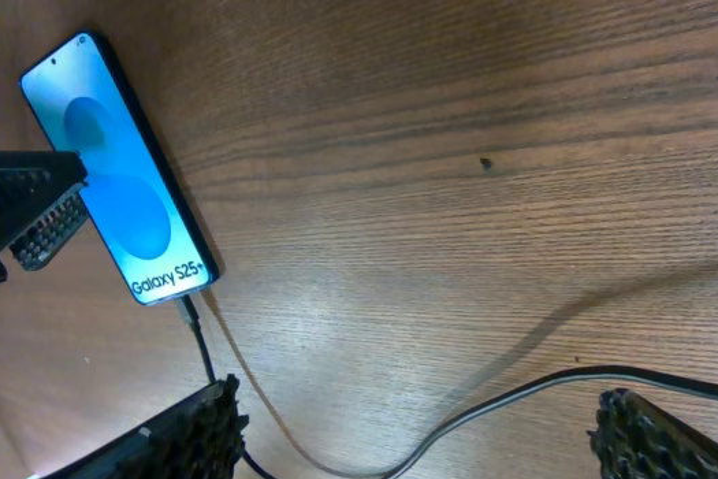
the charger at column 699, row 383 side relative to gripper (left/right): Right
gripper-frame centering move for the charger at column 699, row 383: 101 millimeters right, then 41 millimeters down
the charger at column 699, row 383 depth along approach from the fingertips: 54 millimeters
